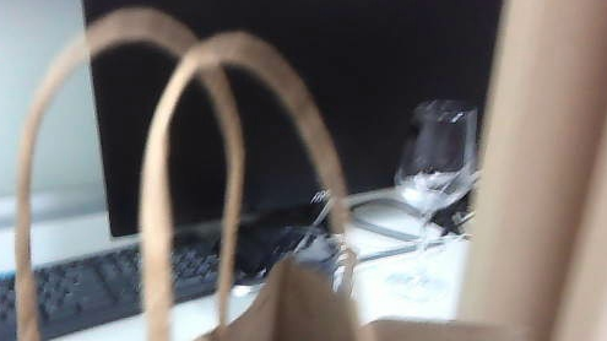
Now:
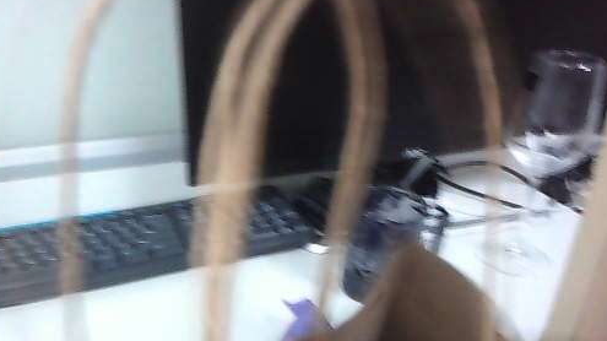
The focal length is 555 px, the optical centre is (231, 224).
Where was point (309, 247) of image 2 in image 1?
[233, 289]
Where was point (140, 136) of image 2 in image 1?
[60, 191]
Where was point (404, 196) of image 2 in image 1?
[317, 235]
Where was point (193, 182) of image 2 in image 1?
[114, 233]
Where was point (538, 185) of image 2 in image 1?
[430, 219]
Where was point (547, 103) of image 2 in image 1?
[430, 148]
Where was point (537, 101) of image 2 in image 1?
[421, 146]
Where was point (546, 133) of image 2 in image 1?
[431, 173]
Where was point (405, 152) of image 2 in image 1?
[317, 196]
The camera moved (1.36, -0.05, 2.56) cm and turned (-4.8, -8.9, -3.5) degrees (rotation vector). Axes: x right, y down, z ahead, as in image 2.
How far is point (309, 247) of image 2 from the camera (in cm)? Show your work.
Match in image 1: (233, 289)
Lens distortion: small
Without the rotation = (233, 289) rotated by (4.8, 8.9, 3.5) degrees = (317, 245)
Parallax in x = 317 − 309 = 8 px, too small to triangulate
Depth by eye ≈ 64.8 cm
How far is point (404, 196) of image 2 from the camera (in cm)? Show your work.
Match in image 1: (317, 235)
Lens distortion: small
Without the rotation = (317, 235) rotated by (4.8, 8.9, 3.5) degrees = (409, 196)
Parallax in x = 409 − 404 = 5 px, too small to triangulate
Depth by eye ≈ 57.7 cm
